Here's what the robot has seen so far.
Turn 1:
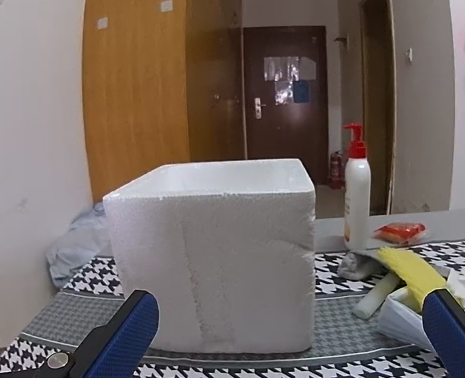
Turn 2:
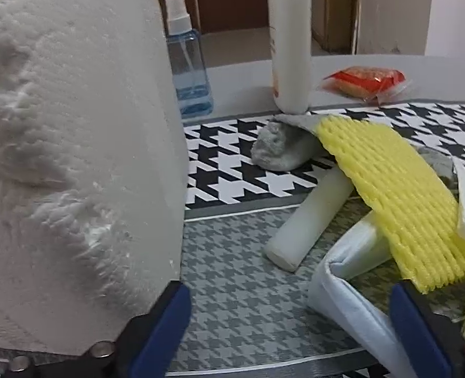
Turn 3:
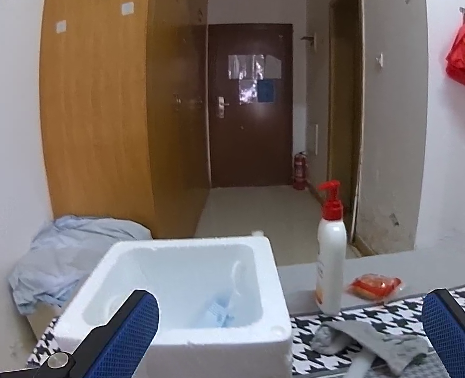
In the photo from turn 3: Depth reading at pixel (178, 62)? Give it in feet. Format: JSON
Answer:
{"result_ft": 7}
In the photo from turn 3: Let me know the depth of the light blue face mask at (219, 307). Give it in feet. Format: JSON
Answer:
{"result_ft": 1}
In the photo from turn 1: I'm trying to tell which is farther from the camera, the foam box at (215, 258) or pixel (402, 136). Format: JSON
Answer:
{"result": "pixel (402, 136)"}
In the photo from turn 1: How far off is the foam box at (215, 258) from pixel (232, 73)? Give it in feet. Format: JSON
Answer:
{"result_ft": 10}
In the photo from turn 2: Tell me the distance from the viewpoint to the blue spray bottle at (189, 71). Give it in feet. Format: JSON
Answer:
{"result_ft": 1}
